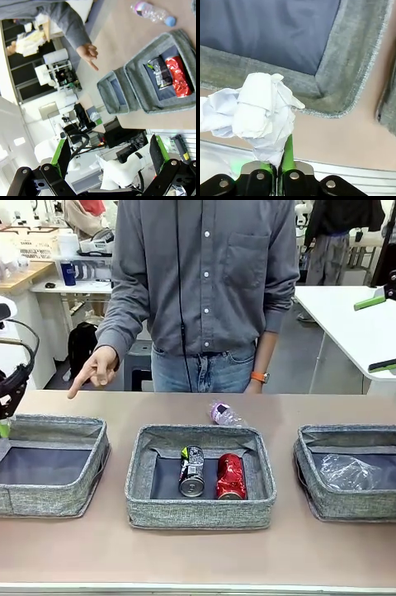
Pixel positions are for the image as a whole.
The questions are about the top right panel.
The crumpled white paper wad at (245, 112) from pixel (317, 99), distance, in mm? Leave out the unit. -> 223
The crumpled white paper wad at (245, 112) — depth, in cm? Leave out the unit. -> 10.7
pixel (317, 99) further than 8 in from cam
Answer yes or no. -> yes
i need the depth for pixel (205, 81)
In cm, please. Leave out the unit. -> 26.0
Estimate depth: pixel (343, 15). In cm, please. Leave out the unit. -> 31.6
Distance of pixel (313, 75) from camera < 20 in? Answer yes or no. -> yes
